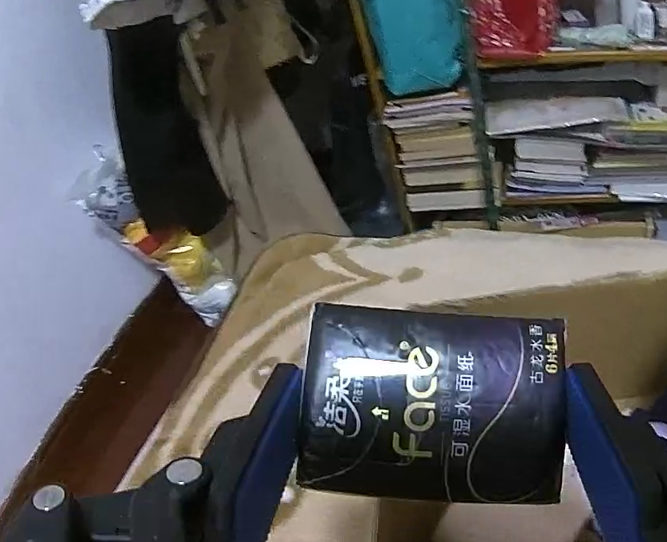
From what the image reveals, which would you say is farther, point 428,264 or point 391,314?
point 428,264

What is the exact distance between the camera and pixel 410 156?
1.011 metres

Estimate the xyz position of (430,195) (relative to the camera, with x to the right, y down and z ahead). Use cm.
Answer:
(21.1, -16.6, 106.4)

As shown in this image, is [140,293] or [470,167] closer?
[470,167]

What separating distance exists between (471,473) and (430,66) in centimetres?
88.0

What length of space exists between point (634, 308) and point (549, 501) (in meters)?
0.168

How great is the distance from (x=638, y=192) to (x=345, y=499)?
3.027ft

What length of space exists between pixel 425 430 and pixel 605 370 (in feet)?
0.683

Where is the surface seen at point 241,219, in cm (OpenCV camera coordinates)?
(-20.4, -11.1, 107.6)

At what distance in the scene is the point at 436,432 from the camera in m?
0.108

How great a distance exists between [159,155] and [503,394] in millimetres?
904

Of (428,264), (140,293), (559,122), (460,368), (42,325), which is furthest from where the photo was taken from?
(140,293)

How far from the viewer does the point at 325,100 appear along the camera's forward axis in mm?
1070

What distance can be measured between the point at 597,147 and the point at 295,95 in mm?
664

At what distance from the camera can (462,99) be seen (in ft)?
2.892

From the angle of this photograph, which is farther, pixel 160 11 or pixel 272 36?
pixel 272 36

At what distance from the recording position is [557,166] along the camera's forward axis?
3.098ft

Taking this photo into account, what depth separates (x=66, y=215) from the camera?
3.247 feet

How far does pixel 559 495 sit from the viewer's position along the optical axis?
0.101 meters

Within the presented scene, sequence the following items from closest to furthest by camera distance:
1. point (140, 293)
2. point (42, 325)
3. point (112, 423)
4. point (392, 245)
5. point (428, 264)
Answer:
1. point (428, 264)
2. point (392, 245)
3. point (42, 325)
4. point (112, 423)
5. point (140, 293)

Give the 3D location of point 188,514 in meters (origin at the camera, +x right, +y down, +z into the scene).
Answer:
(-0.026, 0.040, 0.073)

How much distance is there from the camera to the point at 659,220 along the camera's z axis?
933 mm

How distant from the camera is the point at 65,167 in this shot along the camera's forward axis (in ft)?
3.176
